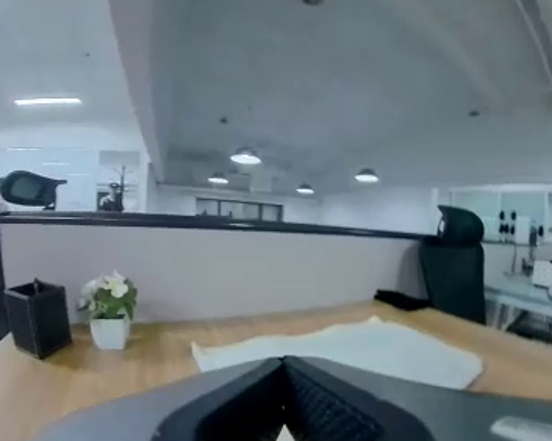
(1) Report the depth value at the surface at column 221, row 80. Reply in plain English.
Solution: 3.71 m or so.
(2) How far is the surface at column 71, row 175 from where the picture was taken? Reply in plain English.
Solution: Around 3.70 m.
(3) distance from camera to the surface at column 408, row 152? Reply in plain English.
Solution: 5.31 m or so.
